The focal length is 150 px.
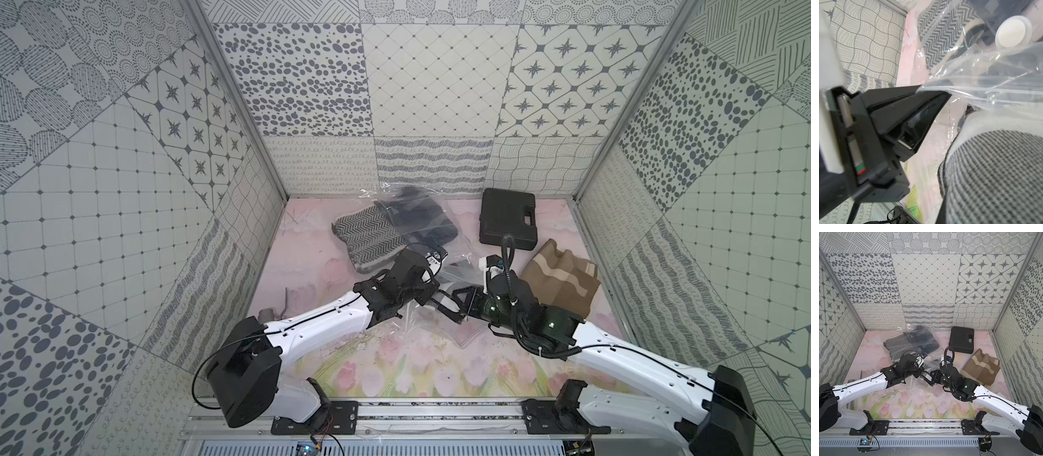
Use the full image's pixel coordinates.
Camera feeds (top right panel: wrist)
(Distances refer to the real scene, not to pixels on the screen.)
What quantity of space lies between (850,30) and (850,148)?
67.2 centimetres

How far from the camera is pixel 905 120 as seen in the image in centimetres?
13.4

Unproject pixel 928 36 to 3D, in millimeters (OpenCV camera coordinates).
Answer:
(-4, -198, 433)

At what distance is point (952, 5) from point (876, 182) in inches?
15.29

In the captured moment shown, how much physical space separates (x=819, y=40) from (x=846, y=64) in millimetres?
659

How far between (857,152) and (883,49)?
688mm

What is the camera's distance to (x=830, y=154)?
0.360 ft

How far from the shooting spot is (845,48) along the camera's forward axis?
0.65 metres

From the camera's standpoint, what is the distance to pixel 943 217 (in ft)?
0.22

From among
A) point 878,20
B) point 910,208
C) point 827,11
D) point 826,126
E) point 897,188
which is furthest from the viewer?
point 878,20

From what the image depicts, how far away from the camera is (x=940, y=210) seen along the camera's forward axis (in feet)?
0.24

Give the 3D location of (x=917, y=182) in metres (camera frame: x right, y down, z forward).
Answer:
(-0.031, 0.183, 0.461)

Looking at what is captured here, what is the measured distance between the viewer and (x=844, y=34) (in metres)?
0.65

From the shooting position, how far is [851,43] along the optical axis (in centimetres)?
66.2

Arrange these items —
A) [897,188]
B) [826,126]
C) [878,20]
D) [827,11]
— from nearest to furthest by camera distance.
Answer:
[826,126]
[897,188]
[827,11]
[878,20]

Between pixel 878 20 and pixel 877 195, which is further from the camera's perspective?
pixel 878 20

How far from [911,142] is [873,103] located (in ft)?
0.16

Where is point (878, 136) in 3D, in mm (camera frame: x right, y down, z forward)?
(-37, 16, 124)

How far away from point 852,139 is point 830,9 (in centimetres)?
68.9

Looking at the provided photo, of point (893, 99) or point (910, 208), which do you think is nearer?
point (893, 99)

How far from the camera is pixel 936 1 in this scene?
0.43 meters

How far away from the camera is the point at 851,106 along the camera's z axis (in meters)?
0.15

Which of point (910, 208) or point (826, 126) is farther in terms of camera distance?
point (910, 208)
